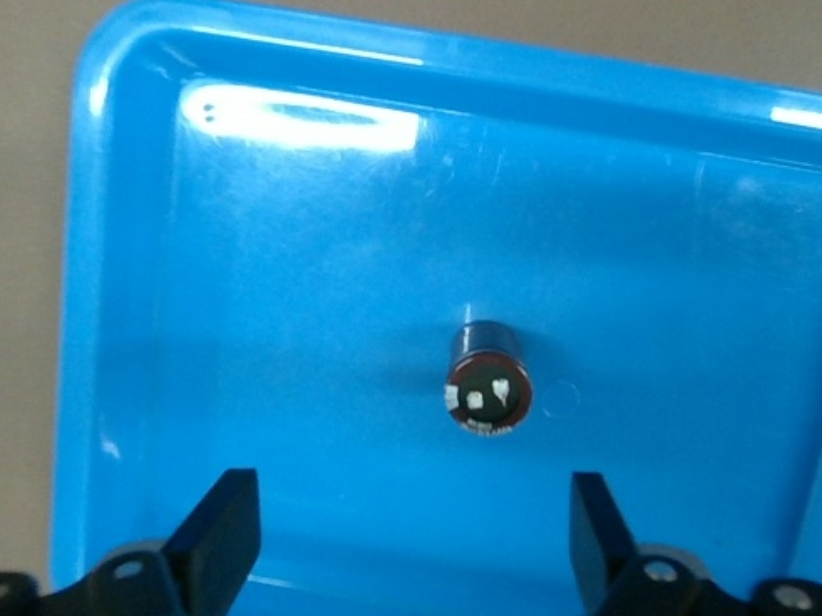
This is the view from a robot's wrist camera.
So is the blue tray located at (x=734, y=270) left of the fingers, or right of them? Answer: Right
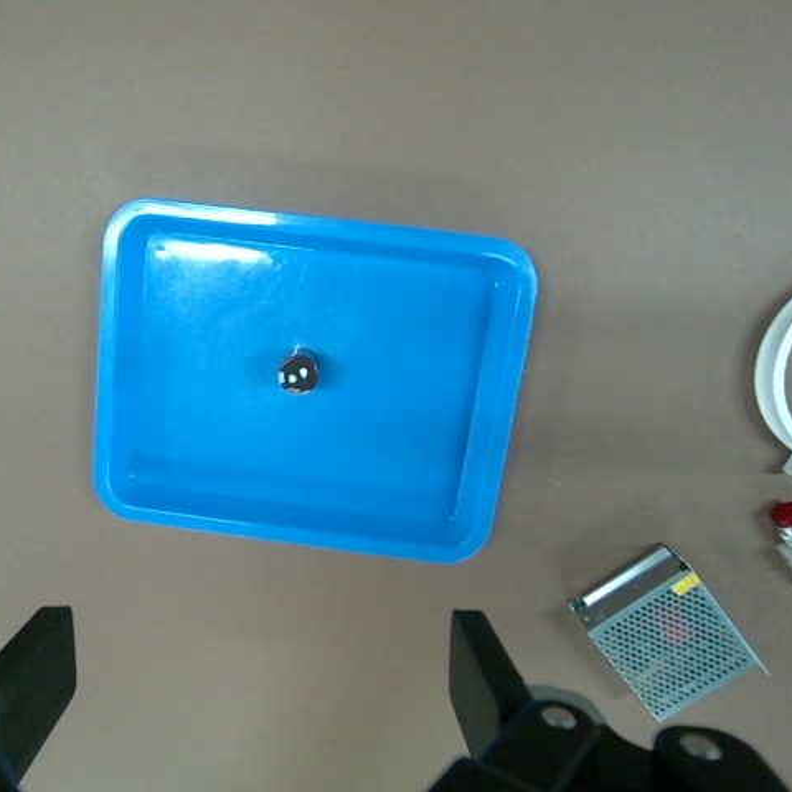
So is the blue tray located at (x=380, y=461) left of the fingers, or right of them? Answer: Right
